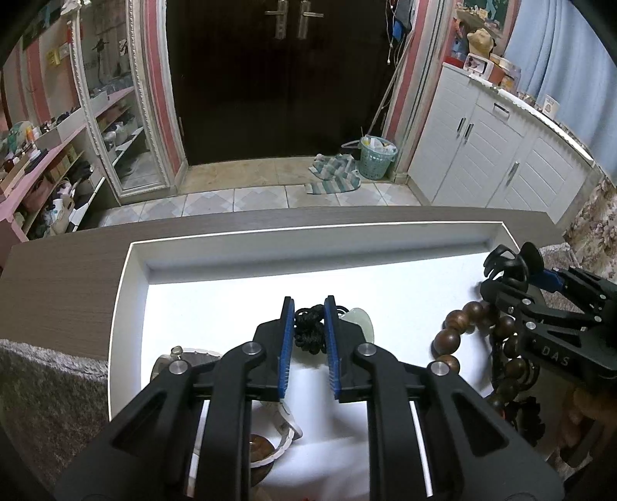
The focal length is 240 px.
Query: Tell which is farther away: the point at column 326, row 449 or the point at column 384, row 190.
Options: the point at column 326, row 449 | the point at column 384, row 190
Result: the point at column 384, row 190
Query: What's the distance between the point at column 385, row 199 and the point at column 241, row 161?
Options: 1.0m | 0.4m | 1.7m | 0.6m
Result: 1.0m
Query: What's the depth of the point at column 156, row 194 in this frame?
Options: 1.3m | 2.9m | 1.9m | 0.8m
Result: 1.3m
Query: What's the distance from my viewpoint to the point at column 385, row 199?
Options: 3.0m | 1.5m | 6.1m
Result: 1.5m
Query: Pick the farther one: the point at column 477, row 371 or the point at column 241, row 161.
Options: the point at column 241, row 161 | the point at column 477, row 371
Result: the point at column 241, row 161
Query: Estimate the distance between the camera and the point at column 397, row 104.
Options: 1.3m | 0.7m
Result: 1.3m
